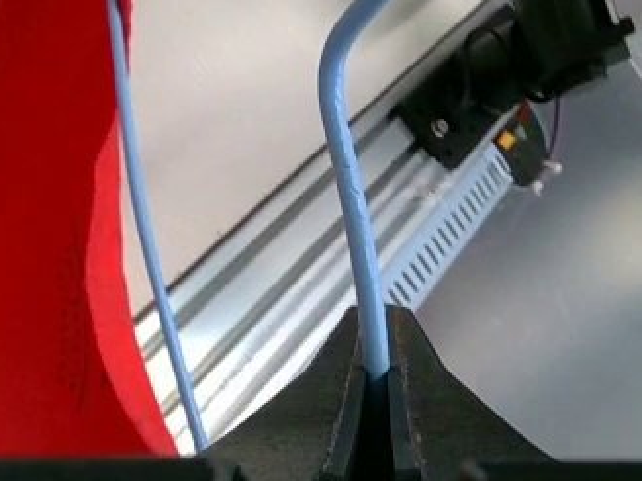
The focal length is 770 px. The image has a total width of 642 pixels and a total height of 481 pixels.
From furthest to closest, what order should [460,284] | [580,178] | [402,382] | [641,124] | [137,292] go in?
1. [641,124]
2. [580,178]
3. [460,284]
4. [137,292]
5. [402,382]

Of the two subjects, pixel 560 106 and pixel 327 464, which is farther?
pixel 560 106

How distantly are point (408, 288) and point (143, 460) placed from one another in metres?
0.521

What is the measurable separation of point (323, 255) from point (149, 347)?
0.446 feet

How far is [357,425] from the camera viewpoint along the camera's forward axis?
0.291 feet

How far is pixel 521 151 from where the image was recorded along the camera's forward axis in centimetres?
66.9

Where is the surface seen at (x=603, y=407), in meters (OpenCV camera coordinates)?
(0.247, 0.146, 0.653)

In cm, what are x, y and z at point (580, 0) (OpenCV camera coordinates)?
(18.4, -17.0, 52.7)

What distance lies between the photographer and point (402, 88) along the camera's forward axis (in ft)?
1.960

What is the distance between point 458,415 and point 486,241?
0.537m

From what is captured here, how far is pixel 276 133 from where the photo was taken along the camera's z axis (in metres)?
0.515

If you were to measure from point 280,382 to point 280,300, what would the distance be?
51 mm

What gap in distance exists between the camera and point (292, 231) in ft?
1.648

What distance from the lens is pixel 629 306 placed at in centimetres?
71.1

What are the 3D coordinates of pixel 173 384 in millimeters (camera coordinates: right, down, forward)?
(-80, 79, 430)

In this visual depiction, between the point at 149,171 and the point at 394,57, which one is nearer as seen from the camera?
the point at 149,171

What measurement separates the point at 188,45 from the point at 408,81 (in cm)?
18.9

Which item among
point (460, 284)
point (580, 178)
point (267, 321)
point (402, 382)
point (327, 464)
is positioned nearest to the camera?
point (327, 464)

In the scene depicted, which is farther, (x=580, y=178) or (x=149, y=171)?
(x=580, y=178)

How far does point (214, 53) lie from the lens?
19.70 inches

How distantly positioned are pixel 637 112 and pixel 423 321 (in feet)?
1.372

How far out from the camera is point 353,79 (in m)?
0.568

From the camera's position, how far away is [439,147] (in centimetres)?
59.3
